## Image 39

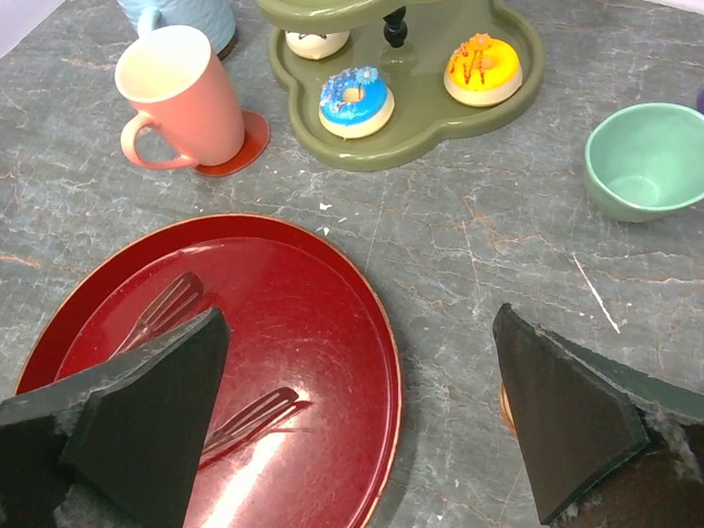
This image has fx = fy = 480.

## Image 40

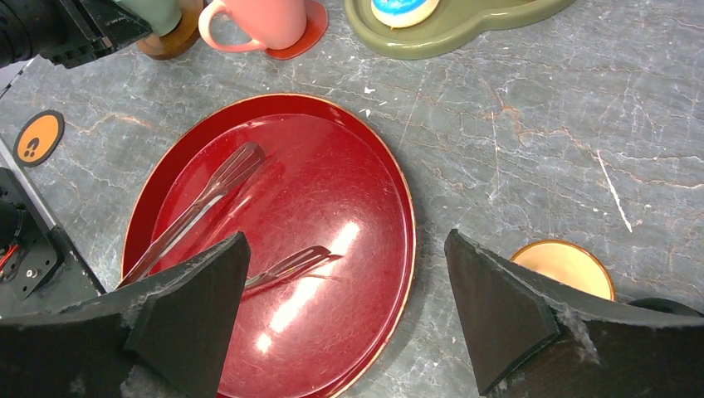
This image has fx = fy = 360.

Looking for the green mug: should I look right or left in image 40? left
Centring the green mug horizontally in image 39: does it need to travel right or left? left
